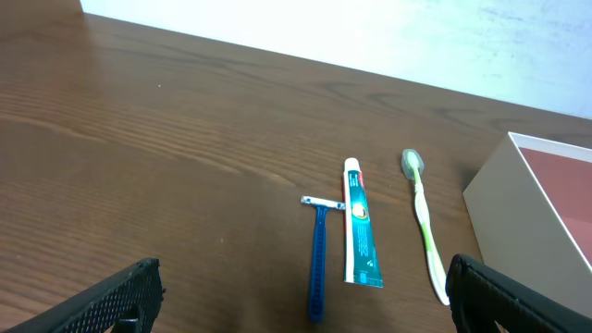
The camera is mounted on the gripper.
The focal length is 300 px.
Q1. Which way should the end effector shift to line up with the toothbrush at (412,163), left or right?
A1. right

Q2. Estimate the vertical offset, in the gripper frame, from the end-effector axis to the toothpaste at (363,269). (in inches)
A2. down 4.7in

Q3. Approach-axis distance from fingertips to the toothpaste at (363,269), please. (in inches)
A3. around 4.7in

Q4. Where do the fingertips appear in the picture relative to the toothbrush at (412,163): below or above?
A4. below

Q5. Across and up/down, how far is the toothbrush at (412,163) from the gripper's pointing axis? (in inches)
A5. right 5.3in; down 3.2in

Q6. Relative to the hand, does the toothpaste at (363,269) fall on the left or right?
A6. right

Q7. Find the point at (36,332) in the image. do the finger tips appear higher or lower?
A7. higher

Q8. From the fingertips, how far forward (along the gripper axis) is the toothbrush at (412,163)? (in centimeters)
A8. around 25.2cm

